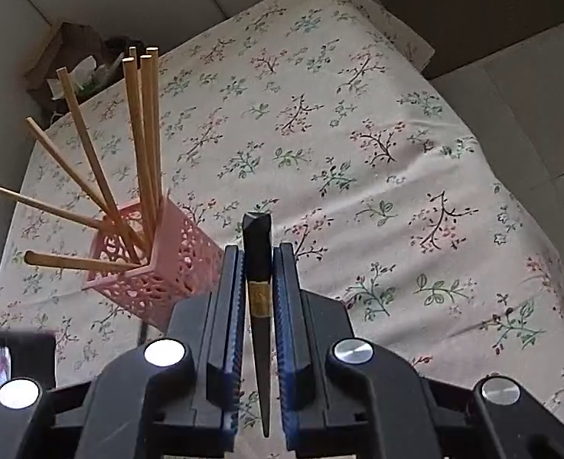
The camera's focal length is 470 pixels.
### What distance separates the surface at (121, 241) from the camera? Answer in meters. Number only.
0.373

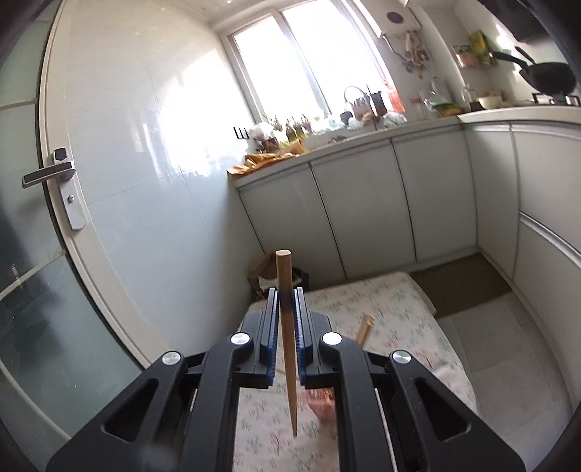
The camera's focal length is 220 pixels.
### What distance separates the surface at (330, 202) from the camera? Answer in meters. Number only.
1.029

